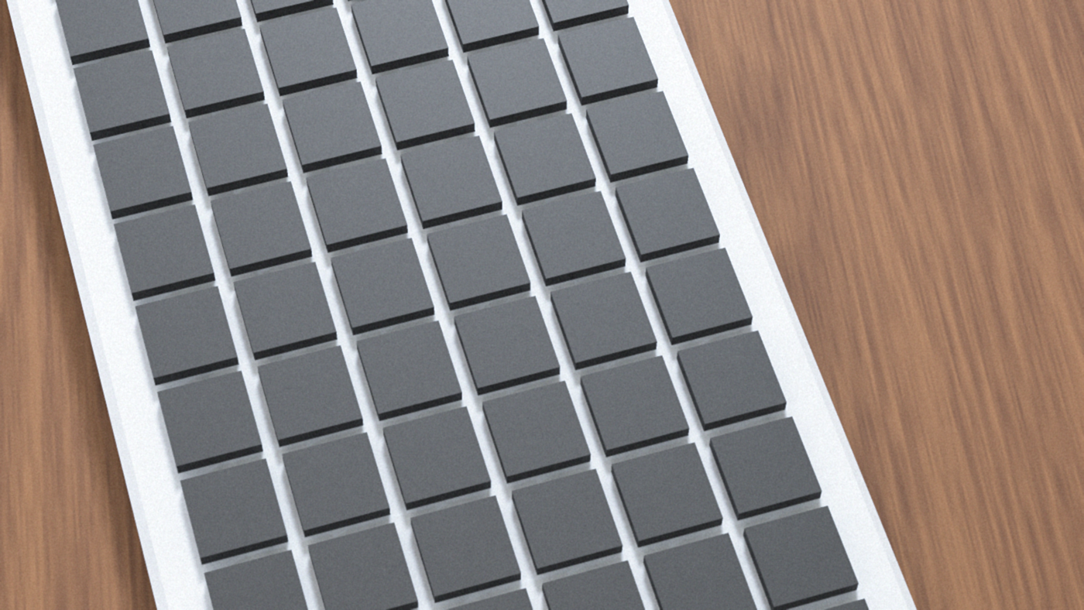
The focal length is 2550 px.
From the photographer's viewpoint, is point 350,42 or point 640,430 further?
point 350,42

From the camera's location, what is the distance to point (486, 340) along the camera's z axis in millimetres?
478

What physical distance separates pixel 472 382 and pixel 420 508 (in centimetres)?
2.8

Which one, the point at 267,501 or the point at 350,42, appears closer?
the point at 267,501

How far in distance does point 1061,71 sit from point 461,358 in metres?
0.146

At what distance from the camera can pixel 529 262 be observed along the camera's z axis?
490mm

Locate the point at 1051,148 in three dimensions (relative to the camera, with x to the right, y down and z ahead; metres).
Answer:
(0.104, -0.032, 0.522)

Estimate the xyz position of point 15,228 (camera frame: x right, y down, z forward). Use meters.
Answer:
(-0.105, -0.015, 0.509)

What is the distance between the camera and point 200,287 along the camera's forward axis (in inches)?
19.14

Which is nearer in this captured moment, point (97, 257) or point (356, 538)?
point (356, 538)

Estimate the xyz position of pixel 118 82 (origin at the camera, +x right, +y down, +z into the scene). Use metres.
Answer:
(-0.084, -0.044, 0.506)

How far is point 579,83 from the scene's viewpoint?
1.666ft

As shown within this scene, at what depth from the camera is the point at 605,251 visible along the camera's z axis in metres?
0.488

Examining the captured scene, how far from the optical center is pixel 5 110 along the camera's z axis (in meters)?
0.523

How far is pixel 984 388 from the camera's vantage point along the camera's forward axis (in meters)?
0.494

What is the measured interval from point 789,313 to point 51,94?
0.501 ft

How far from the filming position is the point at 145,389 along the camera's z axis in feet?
1.558

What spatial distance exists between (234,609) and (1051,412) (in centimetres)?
16.1

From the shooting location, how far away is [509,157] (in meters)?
0.499

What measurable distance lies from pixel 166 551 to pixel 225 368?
39 mm

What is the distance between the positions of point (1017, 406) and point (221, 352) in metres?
0.153
